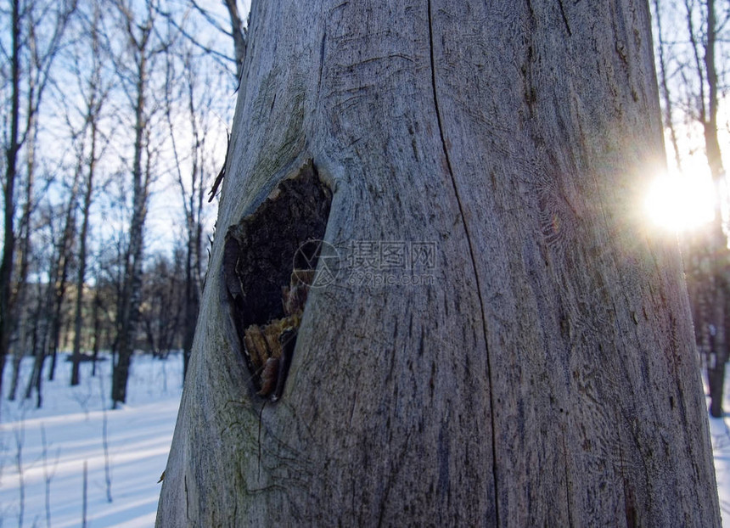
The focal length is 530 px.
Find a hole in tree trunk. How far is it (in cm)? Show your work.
Location: (274, 274)
Opposite edges: (257, 393), (310, 160)
Apparent span = √((310 - 257)² + (393 - 160)²) = 239 px
True span ≈ 21.1 cm
Distance = focal length × true span / apparent span = 530 × 21.1 / 239 = 46.8 cm
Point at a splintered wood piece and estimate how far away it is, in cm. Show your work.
Location: (255, 346)
Opposite edges: (252, 324), (260, 367)
Apparent span = √((260 - 252)² + (367 - 324)²) = 44 px
True span ≈ 3.6 cm
Distance = focal length × true span / apparent span = 530 × 3.6 / 44 = 43.4 cm
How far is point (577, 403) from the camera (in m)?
0.390
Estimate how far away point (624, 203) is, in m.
0.444
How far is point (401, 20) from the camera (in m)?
0.449
